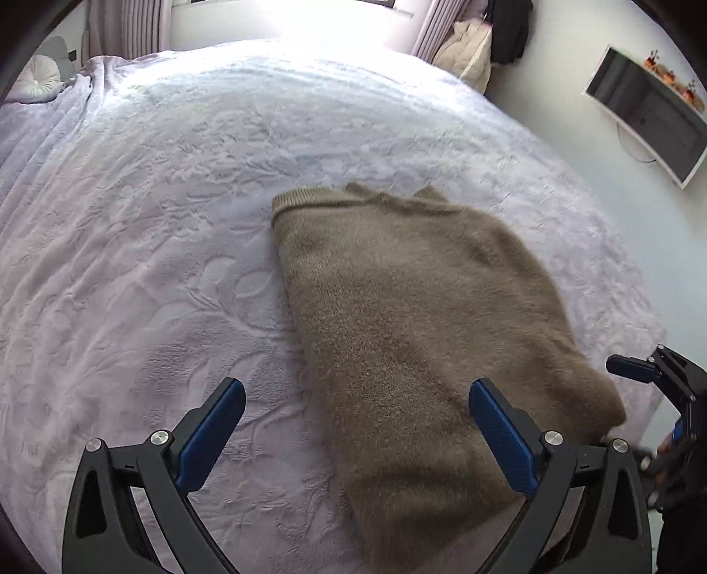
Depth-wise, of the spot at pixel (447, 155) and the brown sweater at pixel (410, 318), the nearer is the brown sweater at pixel (410, 318).
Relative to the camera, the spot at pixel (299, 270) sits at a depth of 0.170 m.
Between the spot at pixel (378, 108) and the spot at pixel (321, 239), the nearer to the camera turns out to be the spot at pixel (321, 239).
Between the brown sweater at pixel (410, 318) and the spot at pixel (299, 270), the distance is 0.075 m.
